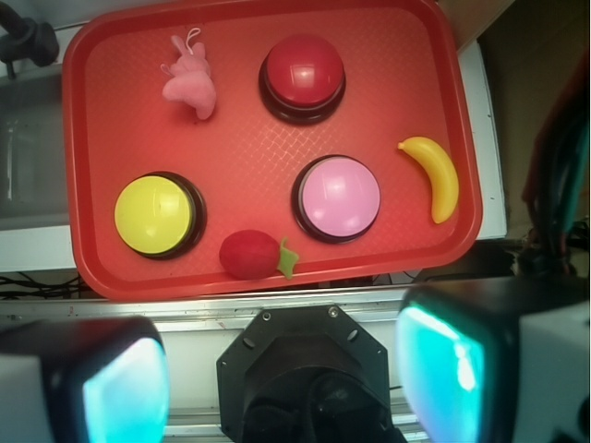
- measured distance the spot at column 149, row 228 to the spot at column 368, row 154 (m): 0.219
- the spot at column 235, row 18 distance from viewpoint (m): 0.307
- measured depth of the spot at column 456, row 126 (m): 0.301
- depth of the spot at column 23, row 121 (m): 0.307
- the spot at column 368, row 154 vs the spot at column 149, row 228 farther: spot at column 368, row 154
- the spot at column 331, row 146 camera distance (m): 0.303
